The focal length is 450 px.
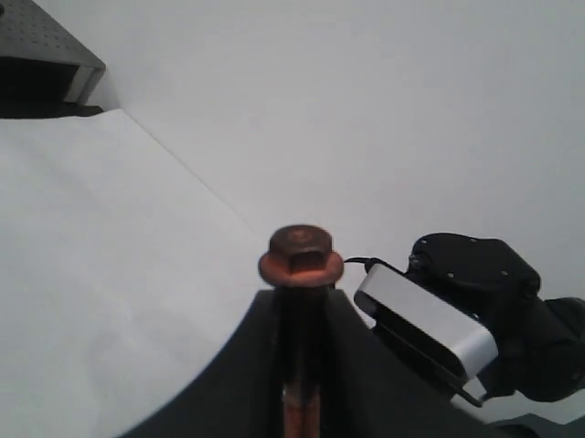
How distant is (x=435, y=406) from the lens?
67 millimetres

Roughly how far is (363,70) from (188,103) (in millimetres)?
297

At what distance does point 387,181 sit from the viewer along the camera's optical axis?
0.719 m

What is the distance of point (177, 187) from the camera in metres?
0.732

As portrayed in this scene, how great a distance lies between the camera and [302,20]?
0.691 m

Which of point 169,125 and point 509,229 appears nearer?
point 509,229

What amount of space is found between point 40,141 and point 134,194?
0.430 feet

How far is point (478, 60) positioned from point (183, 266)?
1.647 ft

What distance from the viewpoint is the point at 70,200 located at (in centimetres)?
52.9

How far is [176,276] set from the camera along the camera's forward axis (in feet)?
1.802

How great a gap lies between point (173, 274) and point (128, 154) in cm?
25.4

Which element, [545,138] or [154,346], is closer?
[154,346]

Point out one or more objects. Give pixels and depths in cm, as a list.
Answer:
- copper bolt [301, 260]: 9.7 cm

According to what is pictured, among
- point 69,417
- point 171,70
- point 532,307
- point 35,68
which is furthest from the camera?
point 171,70

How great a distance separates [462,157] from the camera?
0.687 metres

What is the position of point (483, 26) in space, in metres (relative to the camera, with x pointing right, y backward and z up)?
(0.268, -0.642, 0.244)

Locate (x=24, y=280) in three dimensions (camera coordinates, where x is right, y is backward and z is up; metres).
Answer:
(-0.237, -0.401, -0.072)

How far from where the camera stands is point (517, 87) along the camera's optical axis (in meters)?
0.651
